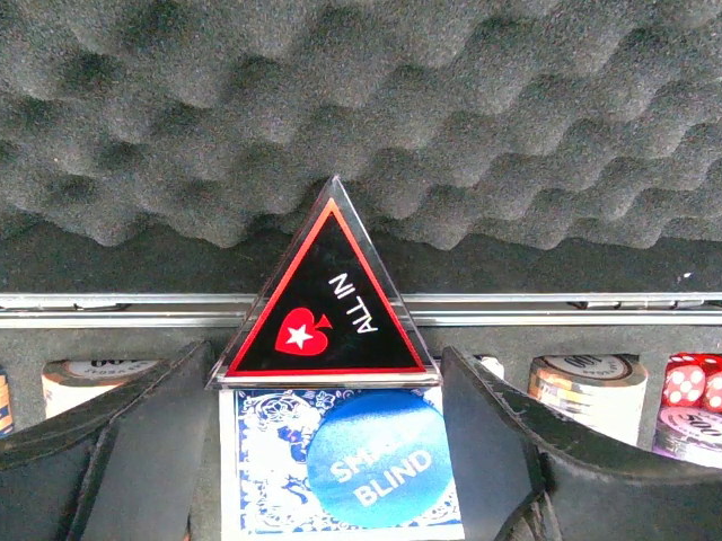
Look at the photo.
* **depth of the surface at (x=436, y=437):** 4 inches
* **distance the surface at (x=328, y=161) to the surface at (x=536, y=166):** 2 inches
* **the surface at (x=328, y=161) depth:** 5 inches
* **the surface at (x=24, y=198) distance from viewpoint:** 5 inches
* **the surface at (x=404, y=176) distance to camera:** 5 inches
